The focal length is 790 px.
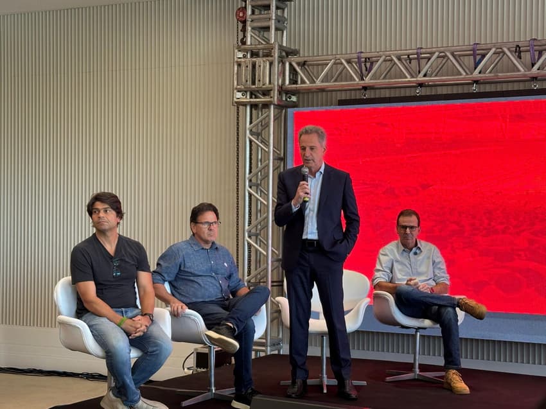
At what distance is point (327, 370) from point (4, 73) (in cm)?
453

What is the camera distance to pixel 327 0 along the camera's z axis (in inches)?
271

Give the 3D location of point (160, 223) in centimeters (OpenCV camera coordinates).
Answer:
(-105, 18, 743)

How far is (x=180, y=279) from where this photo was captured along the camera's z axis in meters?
4.85

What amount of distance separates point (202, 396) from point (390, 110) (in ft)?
9.38

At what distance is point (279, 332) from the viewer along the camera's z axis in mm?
6848

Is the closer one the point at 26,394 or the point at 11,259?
the point at 26,394

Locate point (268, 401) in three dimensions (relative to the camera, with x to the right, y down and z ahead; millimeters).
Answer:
(-10, 396, 1596)

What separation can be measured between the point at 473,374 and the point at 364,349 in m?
1.07

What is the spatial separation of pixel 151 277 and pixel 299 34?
3.18 metres

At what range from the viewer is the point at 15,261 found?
7.93 metres

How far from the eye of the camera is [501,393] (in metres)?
5.13

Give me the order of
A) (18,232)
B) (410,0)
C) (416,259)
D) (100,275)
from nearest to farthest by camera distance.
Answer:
(100,275) < (416,259) < (410,0) < (18,232)

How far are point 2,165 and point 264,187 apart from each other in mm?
2884

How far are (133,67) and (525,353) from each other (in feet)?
14.2

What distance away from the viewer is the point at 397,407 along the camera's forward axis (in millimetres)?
4609

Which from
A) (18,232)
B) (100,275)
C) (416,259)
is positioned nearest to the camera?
(100,275)

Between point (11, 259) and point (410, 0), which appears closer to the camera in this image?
point (410, 0)

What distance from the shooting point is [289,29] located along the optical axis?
7004 millimetres

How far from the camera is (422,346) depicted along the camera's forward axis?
6.49 meters

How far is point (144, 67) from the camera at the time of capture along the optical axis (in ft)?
24.6

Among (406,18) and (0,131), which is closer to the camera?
(406,18)

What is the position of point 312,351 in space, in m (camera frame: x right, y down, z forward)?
(0.34, 1.26, 6.78)
